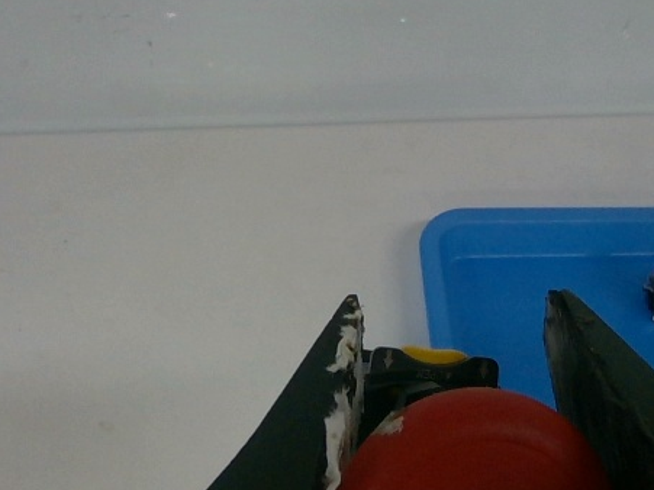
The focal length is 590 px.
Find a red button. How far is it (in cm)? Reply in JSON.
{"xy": [473, 460], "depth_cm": 7.1}
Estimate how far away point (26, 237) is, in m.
0.427
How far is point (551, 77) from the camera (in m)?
0.562
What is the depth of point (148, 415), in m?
0.350
